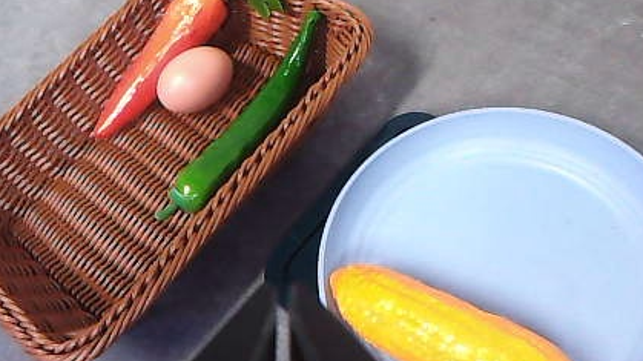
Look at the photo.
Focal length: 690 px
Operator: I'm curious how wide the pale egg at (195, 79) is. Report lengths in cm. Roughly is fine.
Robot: 5
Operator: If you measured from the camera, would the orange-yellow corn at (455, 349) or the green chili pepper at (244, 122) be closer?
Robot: orange-yellow corn
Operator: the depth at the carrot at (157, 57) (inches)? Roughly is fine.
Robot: 20
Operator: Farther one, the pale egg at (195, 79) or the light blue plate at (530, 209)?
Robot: pale egg
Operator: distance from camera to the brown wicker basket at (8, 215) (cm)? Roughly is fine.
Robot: 50
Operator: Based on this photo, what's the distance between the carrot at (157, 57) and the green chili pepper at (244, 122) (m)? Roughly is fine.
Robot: 0.09
